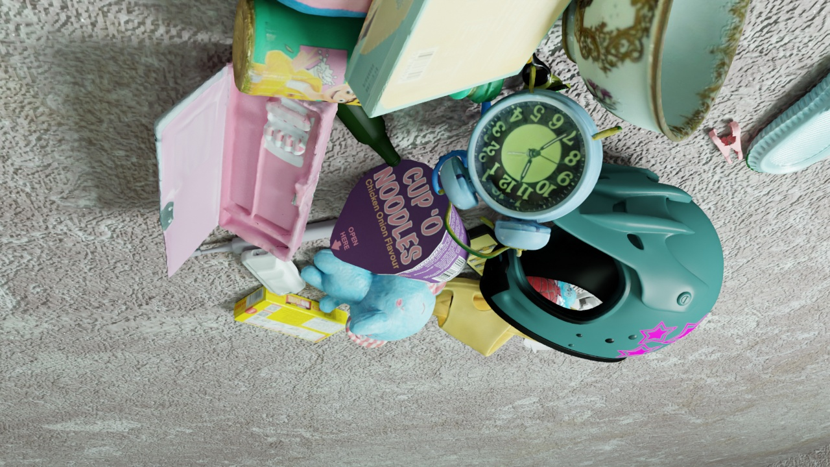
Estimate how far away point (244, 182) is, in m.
0.48
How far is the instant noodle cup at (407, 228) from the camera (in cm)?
64.6
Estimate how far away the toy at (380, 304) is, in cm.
76.7
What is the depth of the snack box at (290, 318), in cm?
86.3
